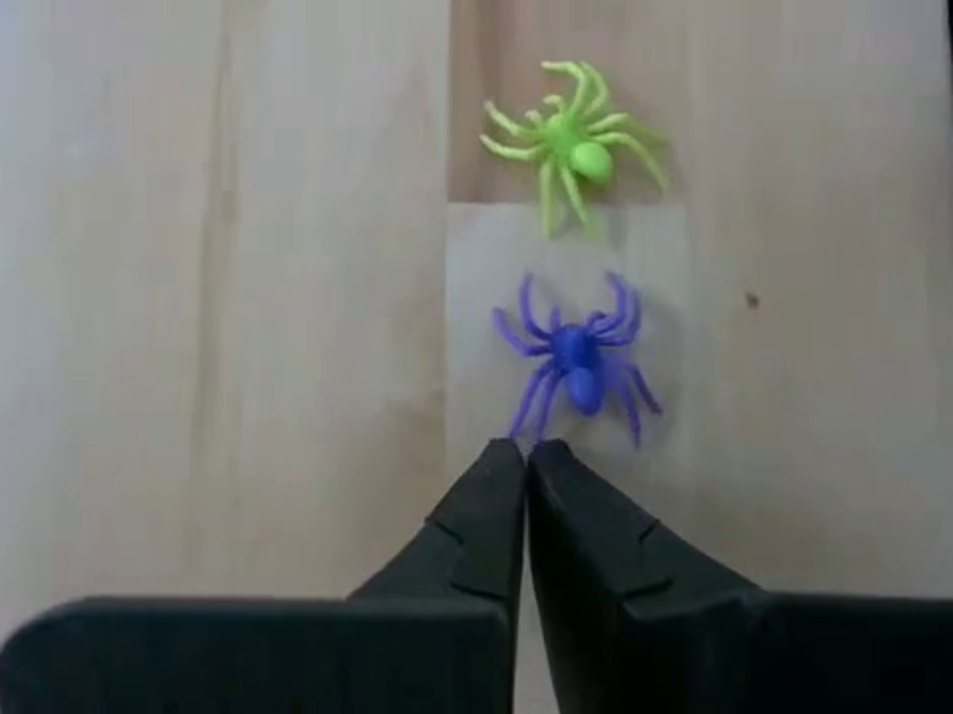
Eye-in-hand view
Left/right offset of the spiky yellow-green plastic spider near (568, 139) with respect to the end effector?
=> 0.008 metres to the right
Left/right offset of the small purple spider near (594, 369) with respect to the end effector?
=> 0.012 metres to the right
For the hand to aim right at the small purple spider near (594, 369), up or down according to its camera?
a. down
b. up
=> b
Determine, in the wrist camera frame, whether the TCP must shift up or down to point straight at the spiky yellow-green plastic spider near (568, 139).
a. up
b. down
=> a
